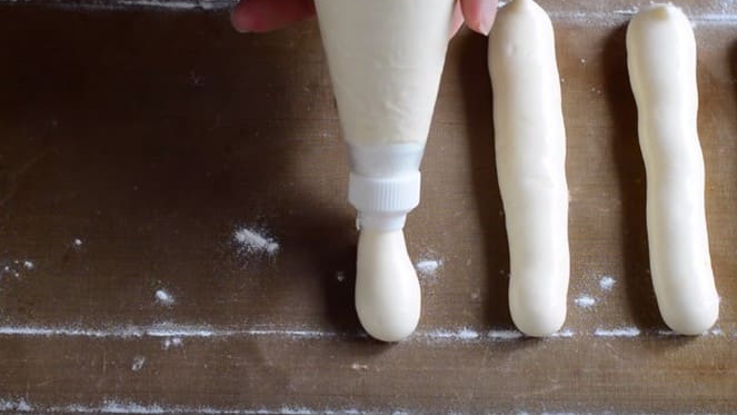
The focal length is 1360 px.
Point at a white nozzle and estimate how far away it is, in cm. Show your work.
Position in the image: (385, 184)
Edge pixels: (375, 229), (394, 144)
Apparent size = sqrt((394 - 375)**2 + (229 - 144)**2) = 87 px
Physical size ~ 3.0 cm
Depth = focal length * physical size / apparent size = 1360 * 3.0 / 87 = 46.9 cm
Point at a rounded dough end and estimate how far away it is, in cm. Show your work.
Position in the image: (386, 286)
Edge pixels: (378, 231), (394, 341)
Apparent size = sqrt((394 - 378)**2 + (341 - 231)**2) = 111 px
Physical size ~ 3.9 cm
Depth = focal length * physical size / apparent size = 1360 * 3.9 / 111 = 47.8 cm
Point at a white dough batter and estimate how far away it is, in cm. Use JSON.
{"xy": [529, 165], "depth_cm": 49.9}
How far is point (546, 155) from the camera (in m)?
0.50
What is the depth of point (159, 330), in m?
0.49
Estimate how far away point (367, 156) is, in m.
0.46
